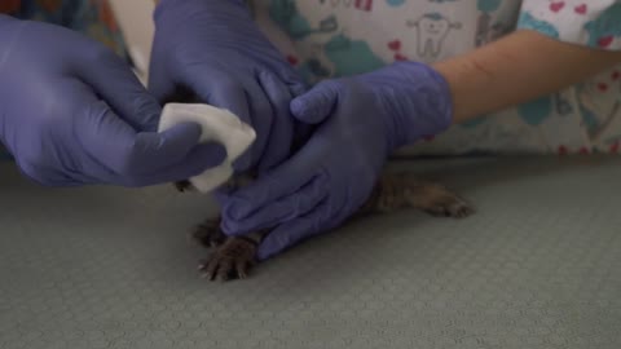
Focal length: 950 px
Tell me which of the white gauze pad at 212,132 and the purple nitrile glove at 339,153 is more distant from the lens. The purple nitrile glove
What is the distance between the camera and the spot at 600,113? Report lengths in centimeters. 89.3 centimeters
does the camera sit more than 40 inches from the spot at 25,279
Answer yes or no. No
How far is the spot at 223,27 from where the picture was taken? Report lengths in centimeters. 78.0 centimeters
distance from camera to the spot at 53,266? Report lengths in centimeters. 73.3 centimeters
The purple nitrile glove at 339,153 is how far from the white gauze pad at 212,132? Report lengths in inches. 5.4 inches
